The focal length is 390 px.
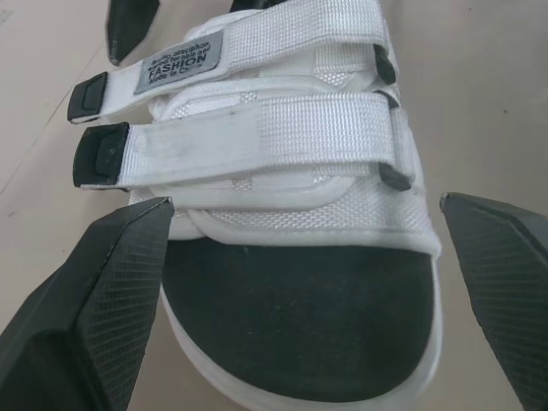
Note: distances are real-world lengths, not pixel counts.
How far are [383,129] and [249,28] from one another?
6.3cm

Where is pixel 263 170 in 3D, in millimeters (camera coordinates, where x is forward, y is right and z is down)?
(110, -3, -10)

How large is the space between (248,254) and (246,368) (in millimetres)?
31

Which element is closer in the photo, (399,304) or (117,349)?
(117,349)

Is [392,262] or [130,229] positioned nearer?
[130,229]

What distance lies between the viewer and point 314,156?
0.105 m

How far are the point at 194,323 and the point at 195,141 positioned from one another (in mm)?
55

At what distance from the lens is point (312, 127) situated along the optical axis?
0.108m

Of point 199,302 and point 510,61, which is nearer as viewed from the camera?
point 199,302

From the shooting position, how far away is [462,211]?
9.0 centimetres

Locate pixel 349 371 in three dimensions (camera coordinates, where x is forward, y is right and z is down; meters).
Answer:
(0.099, 0.019, 0.042)

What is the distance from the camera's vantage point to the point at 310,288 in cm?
10.8

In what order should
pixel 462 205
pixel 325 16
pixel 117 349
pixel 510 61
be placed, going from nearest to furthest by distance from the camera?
pixel 117 349 < pixel 462 205 < pixel 325 16 < pixel 510 61

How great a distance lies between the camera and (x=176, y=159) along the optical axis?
0.396 ft

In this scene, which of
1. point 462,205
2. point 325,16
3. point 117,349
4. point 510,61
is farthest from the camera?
point 510,61

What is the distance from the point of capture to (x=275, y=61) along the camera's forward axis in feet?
0.417

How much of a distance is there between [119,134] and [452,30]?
187 mm

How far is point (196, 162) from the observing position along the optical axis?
11.7 centimetres

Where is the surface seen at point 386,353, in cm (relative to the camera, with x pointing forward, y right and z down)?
(9.8, 2.8, 3.7)

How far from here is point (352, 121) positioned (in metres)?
0.107

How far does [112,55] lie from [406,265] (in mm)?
173

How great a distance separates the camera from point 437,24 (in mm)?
218

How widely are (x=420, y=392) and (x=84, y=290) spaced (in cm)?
8.3
